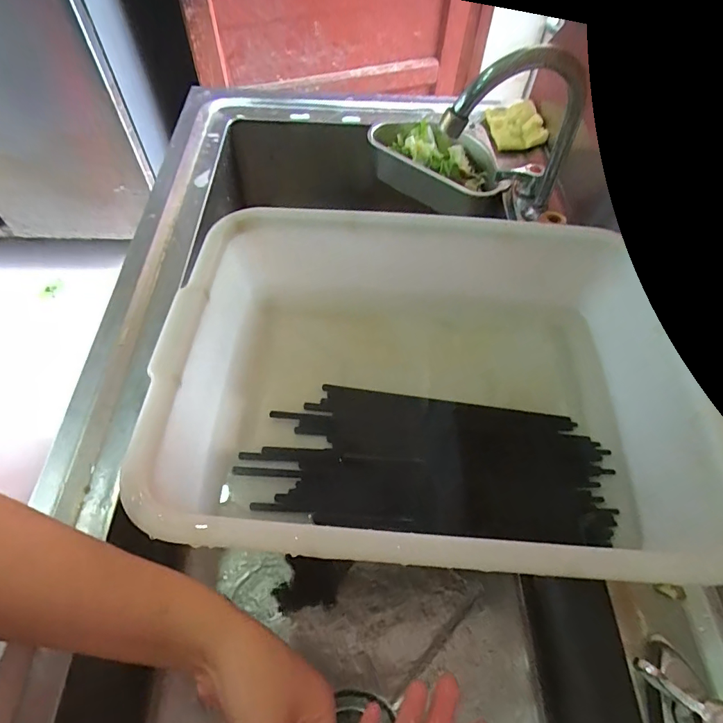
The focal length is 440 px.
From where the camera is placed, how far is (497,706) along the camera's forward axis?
1.454 feet

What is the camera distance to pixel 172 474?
33.9 cm

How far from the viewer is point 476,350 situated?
0.441 meters

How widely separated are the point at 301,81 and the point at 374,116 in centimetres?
66.6

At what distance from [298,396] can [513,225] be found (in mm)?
261

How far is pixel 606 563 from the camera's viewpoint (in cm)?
26.2

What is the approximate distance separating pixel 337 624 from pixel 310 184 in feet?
2.358

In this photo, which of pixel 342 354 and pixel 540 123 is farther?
pixel 540 123

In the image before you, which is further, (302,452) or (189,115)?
(189,115)

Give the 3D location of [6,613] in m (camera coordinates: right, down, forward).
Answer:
(-0.206, 0.146, 0.255)

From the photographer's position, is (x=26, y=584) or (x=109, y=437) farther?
(x=109, y=437)

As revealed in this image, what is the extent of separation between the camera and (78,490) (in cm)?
37.7

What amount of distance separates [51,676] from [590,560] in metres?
0.372

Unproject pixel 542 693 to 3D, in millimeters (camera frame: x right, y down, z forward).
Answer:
(182, 333, 441)

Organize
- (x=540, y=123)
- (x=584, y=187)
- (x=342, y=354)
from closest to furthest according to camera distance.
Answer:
(x=342, y=354)
(x=584, y=187)
(x=540, y=123)

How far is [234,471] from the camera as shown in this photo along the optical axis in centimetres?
37.4

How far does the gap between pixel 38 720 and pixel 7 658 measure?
4.7 centimetres

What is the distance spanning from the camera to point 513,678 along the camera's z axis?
1.509 feet

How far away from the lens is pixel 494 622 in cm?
49.7

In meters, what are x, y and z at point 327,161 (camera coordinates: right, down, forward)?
(-0.061, -0.357, 0.784)

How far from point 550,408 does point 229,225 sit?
34.6cm

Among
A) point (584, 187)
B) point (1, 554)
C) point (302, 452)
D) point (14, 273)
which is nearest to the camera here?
point (1, 554)

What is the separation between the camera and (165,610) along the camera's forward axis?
0.892 feet
